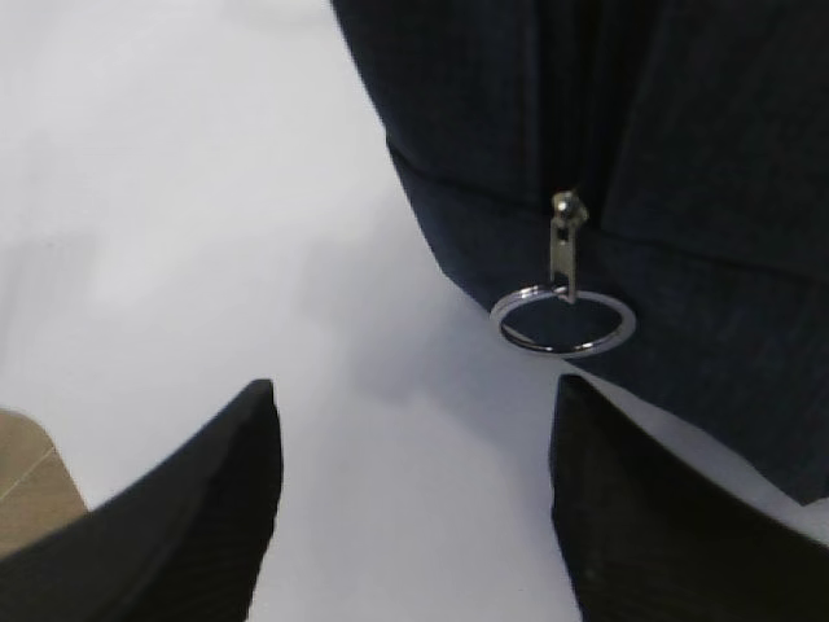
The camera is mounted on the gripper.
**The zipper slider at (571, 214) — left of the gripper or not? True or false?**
false

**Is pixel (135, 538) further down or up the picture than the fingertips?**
down

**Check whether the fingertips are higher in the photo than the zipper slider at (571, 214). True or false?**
false

